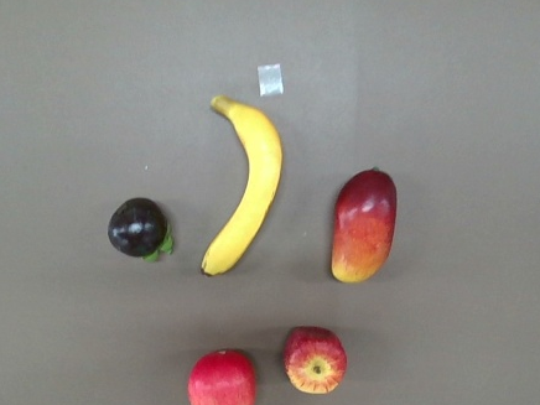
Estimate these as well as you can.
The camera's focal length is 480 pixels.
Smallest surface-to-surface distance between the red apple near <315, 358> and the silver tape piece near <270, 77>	25.1 centimetres
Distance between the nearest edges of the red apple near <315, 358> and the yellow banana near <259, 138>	9.7 centimetres
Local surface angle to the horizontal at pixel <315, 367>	6 deg
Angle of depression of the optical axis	85 deg
